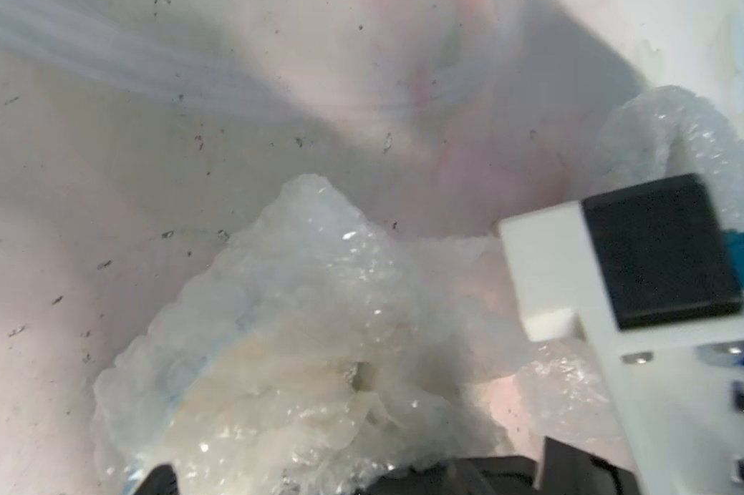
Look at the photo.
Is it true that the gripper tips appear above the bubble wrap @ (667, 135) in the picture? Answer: no
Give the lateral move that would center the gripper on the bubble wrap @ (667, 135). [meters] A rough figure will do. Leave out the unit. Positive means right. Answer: 0.16
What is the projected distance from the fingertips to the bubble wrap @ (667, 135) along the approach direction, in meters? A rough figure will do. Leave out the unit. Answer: 0.15
